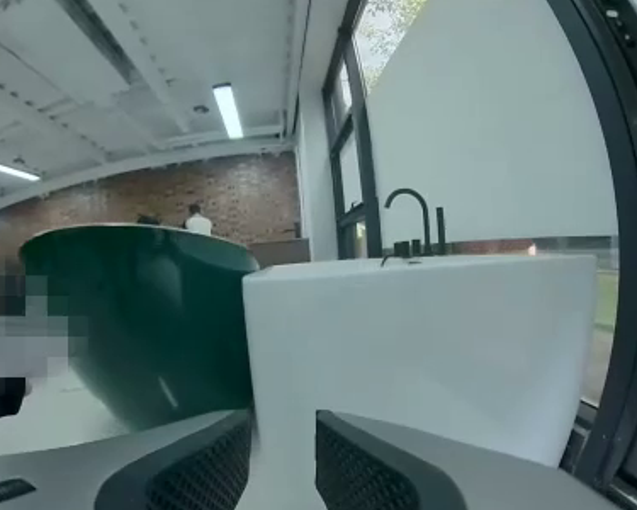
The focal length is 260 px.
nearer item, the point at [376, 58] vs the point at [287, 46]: The point at [376, 58]
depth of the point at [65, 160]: 14.5 feet
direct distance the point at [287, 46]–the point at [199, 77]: 4.9 feet
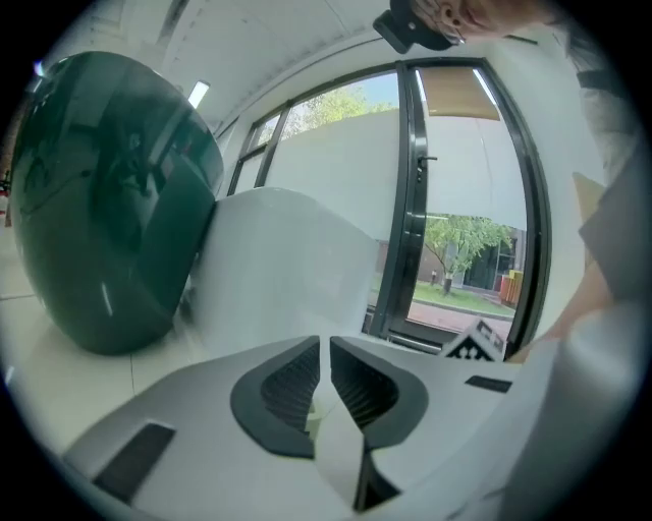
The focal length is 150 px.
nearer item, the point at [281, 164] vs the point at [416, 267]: The point at [416, 267]
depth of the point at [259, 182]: 7.0 feet
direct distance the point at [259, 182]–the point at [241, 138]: 6.7 feet
